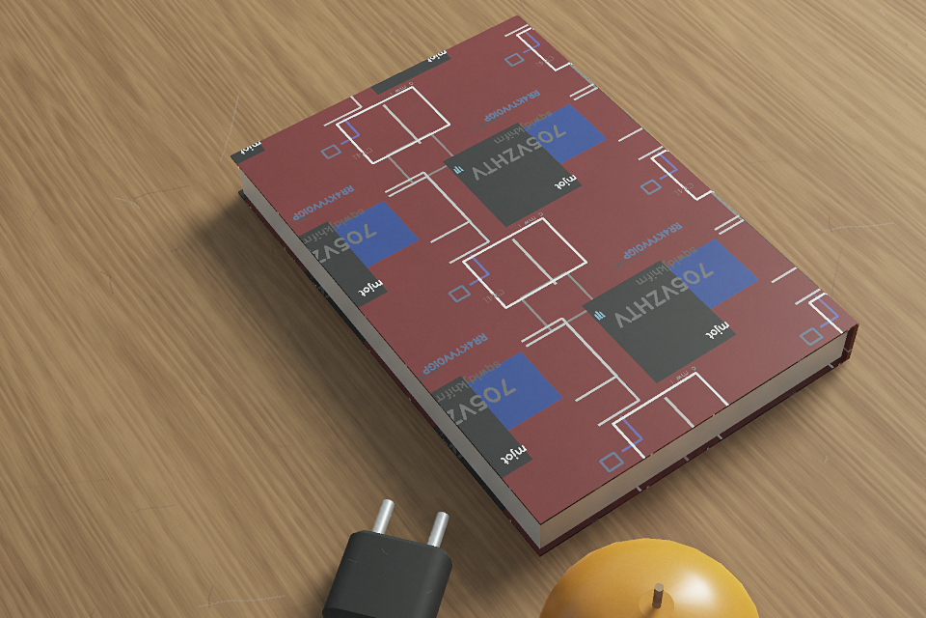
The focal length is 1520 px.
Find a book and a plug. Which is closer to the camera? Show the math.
Book: pixel (540, 276), depth ≈ 55.0 cm
Plug: pixel (390, 574), depth ≈ 48.3 cm
Compare the depths: 48.3 < 55.0
Closer: plug
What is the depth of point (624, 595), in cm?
42.5
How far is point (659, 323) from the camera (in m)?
0.535
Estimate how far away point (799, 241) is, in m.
0.584
